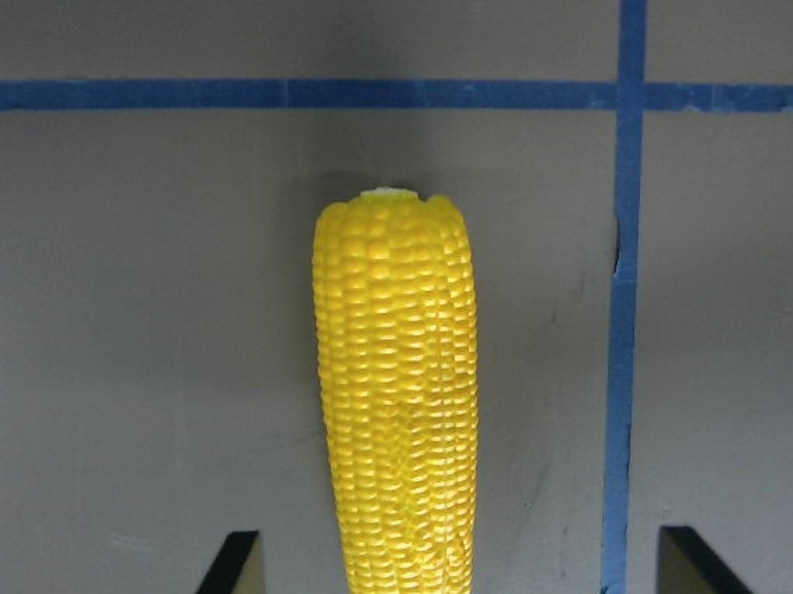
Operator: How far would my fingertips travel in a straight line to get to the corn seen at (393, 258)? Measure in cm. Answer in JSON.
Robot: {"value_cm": 7.9}
